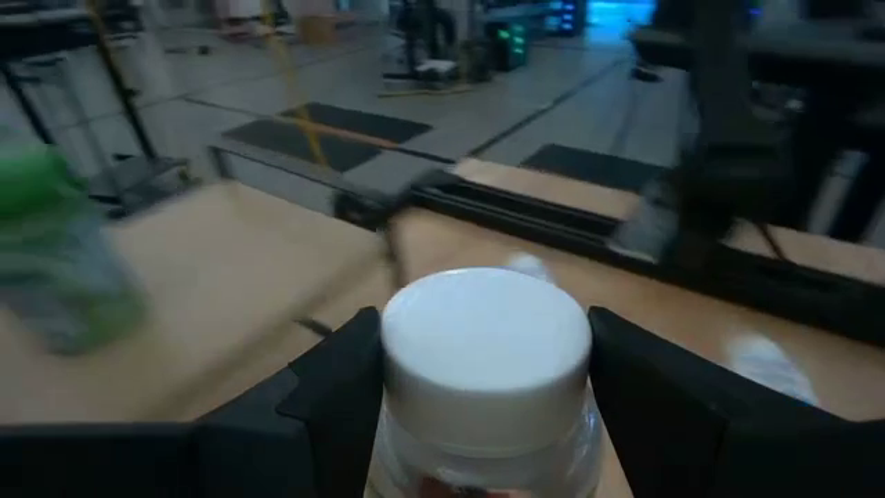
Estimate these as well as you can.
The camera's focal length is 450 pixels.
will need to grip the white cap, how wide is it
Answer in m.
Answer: 0.040
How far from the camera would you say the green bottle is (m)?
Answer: 0.214
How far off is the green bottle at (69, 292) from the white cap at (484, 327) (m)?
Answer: 0.224
